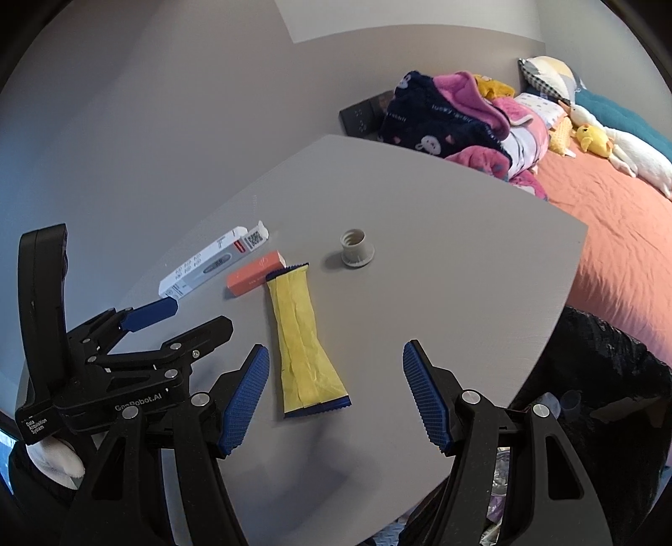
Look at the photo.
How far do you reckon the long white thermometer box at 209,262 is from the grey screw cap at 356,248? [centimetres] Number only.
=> 18.7
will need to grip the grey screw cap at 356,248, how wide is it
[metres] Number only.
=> 0.029
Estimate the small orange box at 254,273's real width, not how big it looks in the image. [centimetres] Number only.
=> 2.7
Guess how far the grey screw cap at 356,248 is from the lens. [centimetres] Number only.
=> 23.1
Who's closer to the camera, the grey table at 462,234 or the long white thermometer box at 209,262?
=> grey table
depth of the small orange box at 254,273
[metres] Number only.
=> 0.259
